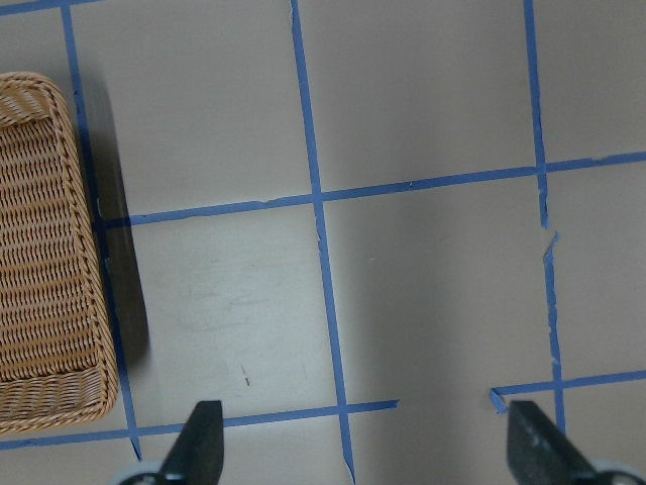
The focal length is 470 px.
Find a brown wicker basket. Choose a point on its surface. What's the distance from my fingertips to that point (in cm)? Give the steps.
Where the fingertips would meet: pixel (362, 412), depth ~ 16.0 cm
Brown wicker basket: pixel (40, 254), depth ~ 50.0 cm
Forward = object depth - fingertip depth = 50.0 - 16.0 = 34.0 cm
Right of the fingertips ~ -31.7 cm
Down from the fingertips ~ -4.7 cm
Straight-line distance = sqrt(forward**2 + right**2 + down**2) = sqrt(34.0**2 + (-31.7)**2 + (-4.7)**2) = 46.7 cm
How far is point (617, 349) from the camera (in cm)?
51.4
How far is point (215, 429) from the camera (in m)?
0.14
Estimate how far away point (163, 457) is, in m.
0.53
